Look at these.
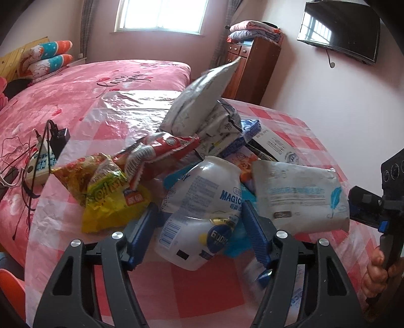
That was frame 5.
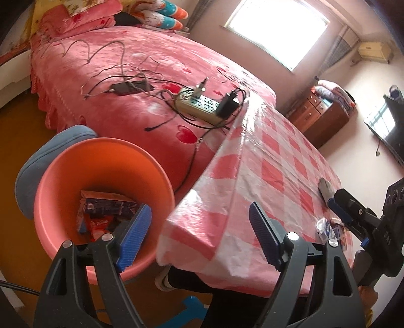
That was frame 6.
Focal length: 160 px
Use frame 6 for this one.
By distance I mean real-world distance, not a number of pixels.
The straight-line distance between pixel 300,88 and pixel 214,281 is 287.0 cm.
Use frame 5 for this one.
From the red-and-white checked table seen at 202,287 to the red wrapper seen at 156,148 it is 12.3 cm.
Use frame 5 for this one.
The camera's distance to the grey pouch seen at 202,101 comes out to 16.3 cm.
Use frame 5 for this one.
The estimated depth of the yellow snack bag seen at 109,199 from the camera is 11.4 cm.
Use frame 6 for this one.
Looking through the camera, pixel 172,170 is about 30.7 cm away.
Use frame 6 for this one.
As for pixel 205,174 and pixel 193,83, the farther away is pixel 193,83.
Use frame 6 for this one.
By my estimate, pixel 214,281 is 13.1 cm from the camera.
